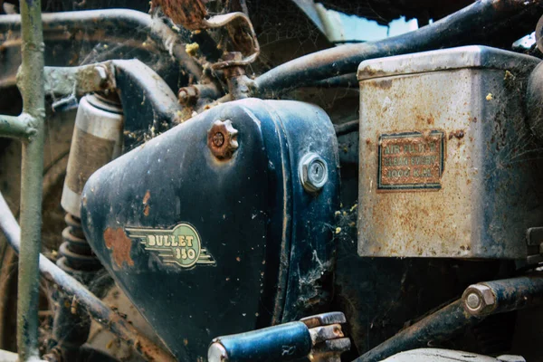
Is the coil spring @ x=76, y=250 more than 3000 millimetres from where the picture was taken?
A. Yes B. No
B
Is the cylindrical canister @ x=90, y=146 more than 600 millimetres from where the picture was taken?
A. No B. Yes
B
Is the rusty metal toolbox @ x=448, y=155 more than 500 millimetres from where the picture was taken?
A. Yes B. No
A
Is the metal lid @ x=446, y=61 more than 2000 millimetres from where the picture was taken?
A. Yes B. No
B
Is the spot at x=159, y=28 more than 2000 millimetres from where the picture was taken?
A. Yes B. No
B
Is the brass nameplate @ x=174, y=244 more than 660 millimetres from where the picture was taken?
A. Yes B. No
A
